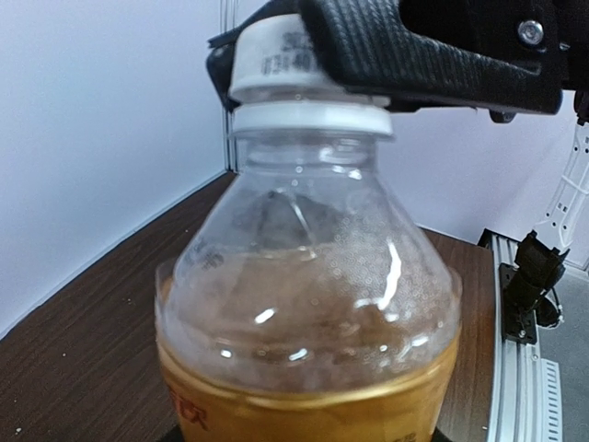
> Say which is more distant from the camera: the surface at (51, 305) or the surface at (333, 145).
the surface at (51, 305)
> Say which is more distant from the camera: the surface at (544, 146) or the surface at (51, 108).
the surface at (544, 146)
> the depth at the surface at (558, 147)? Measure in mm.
496mm
